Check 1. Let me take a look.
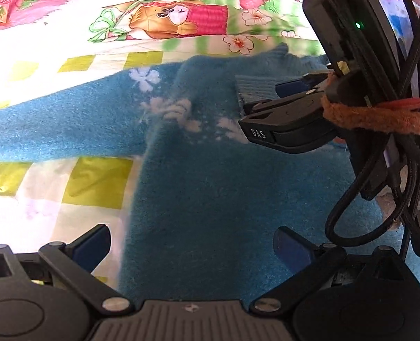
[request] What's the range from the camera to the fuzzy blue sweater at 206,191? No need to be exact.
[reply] Approx. 0.18 m
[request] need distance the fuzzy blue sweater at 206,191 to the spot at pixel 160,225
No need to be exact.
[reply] Approx. 0.04 m
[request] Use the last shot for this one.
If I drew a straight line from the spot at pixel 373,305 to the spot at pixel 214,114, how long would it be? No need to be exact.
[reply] Approx. 0.22 m
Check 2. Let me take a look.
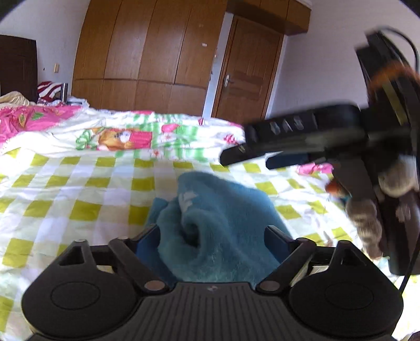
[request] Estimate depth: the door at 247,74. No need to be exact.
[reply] Approx. 2.57 m
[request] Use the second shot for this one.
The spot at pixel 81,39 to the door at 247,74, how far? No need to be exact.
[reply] Approx. 2.32 m
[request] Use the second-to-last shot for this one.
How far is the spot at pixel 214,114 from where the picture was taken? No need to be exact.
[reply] Approx. 0.25 m
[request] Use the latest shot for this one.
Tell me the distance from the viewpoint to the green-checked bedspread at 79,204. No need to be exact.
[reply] Approx. 0.29 m
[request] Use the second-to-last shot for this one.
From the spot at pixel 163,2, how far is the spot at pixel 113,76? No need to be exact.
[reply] Approx. 0.24 m
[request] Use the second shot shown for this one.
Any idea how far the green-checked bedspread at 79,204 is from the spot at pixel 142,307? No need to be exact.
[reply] Approx. 0.33 m
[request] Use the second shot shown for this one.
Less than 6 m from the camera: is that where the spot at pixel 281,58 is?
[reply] Yes
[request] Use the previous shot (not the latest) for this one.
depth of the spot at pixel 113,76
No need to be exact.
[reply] Approx. 0.29 m
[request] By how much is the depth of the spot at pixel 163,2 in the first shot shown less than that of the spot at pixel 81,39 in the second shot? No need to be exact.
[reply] 0.94 m
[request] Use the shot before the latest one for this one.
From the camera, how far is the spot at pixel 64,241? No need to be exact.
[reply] Approx. 0.16 m
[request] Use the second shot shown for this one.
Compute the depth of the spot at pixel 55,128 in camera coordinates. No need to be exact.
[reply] Approx. 0.61 m
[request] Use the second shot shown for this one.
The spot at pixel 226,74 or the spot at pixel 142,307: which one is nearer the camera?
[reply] The spot at pixel 142,307
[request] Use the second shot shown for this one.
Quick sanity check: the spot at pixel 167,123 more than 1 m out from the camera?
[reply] No
